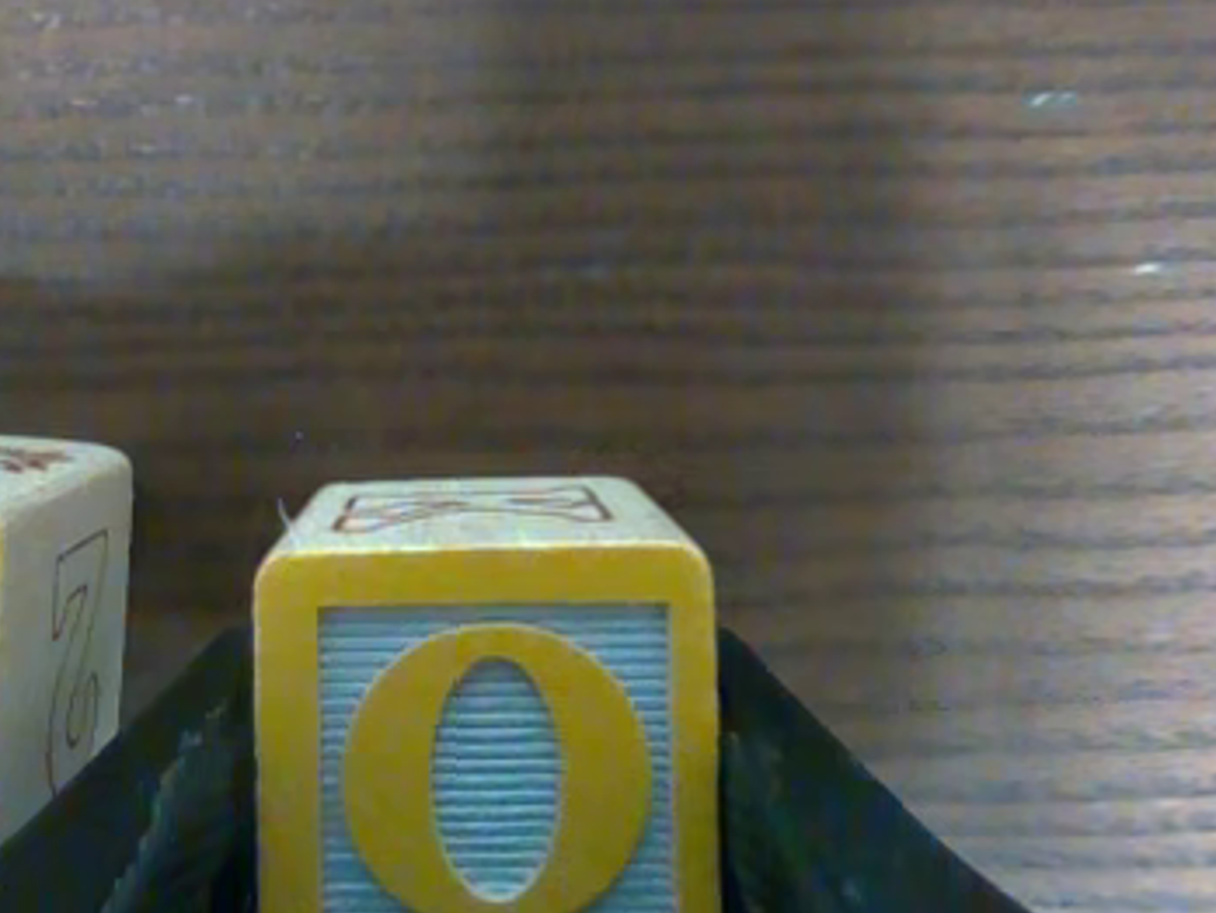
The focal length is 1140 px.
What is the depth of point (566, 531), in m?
0.079
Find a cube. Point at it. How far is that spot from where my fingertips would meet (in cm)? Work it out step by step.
Where the fingertips would meet: pixel (453, 695), depth ≈ 9.5 cm
Cube: pixel (482, 608), depth ≈ 7.5 cm
Ahead = object depth - fingertip depth = 7.5 - 9.5 = -2.0 cm
Right of the fingertips ≈ 0.2 cm
Down from the fingertips ≈ -1.3 cm
Straight-line distance = √(ahead² + right² + down²) = √((-2.0)² + 0.2² + (-1.3)²) = 2.4 cm
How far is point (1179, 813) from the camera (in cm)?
10.2
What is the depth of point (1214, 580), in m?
0.102
